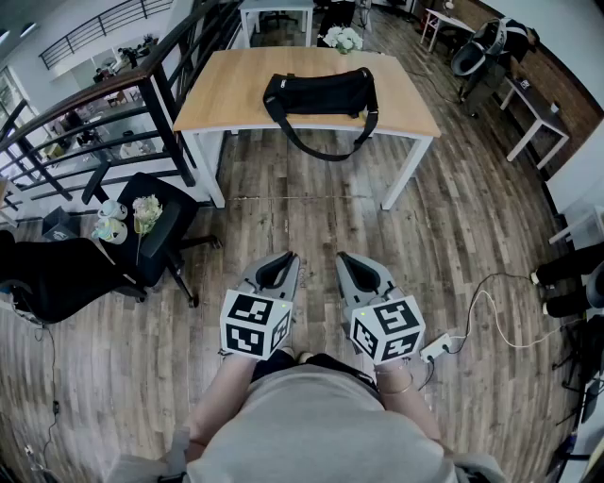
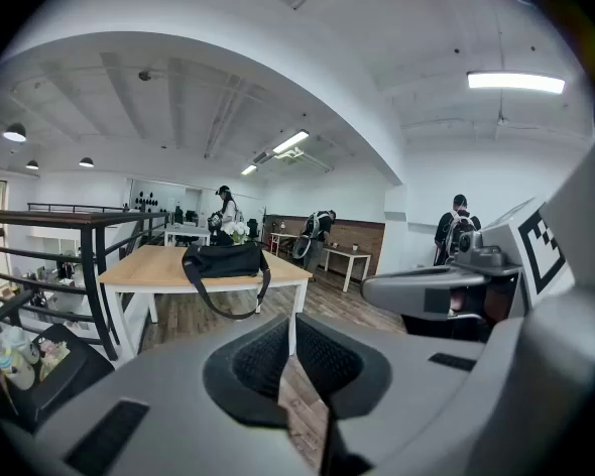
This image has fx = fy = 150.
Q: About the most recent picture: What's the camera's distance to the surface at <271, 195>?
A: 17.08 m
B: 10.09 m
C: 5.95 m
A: C: 5.95 m
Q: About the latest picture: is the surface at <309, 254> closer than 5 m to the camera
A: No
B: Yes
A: B: Yes
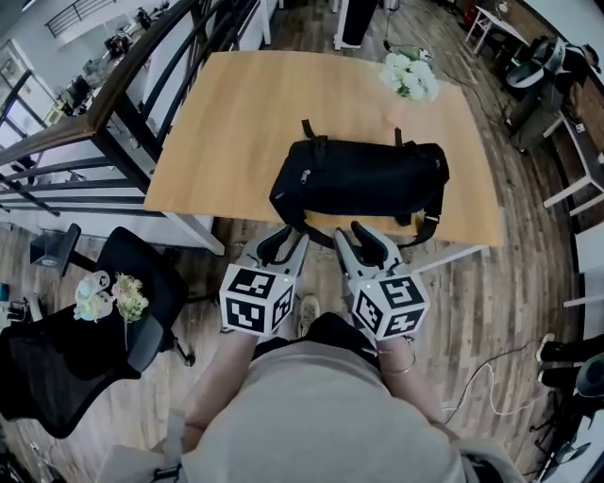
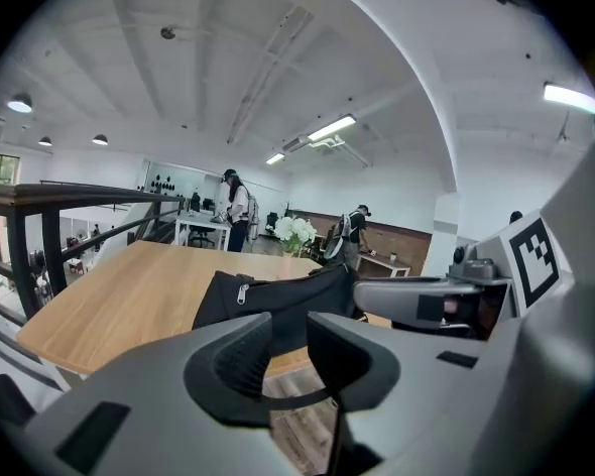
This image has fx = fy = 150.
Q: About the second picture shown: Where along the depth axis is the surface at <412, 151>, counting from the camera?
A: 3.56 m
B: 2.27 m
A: B: 2.27 m
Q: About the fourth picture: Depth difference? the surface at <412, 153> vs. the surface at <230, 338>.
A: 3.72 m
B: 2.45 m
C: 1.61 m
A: B: 2.45 m
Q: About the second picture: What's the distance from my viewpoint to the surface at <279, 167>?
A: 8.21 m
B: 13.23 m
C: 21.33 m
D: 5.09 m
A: D: 5.09 m
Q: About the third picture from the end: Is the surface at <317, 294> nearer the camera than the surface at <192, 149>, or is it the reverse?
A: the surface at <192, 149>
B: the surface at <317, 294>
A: B: the surface at <317, 294>
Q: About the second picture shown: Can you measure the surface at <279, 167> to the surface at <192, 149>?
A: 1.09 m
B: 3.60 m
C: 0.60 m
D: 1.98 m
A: B: 3.60 m
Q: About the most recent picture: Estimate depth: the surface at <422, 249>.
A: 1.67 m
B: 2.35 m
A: B: 2.35 m
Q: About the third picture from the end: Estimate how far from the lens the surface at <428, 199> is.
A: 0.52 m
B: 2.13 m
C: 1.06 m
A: B: 2.13 m
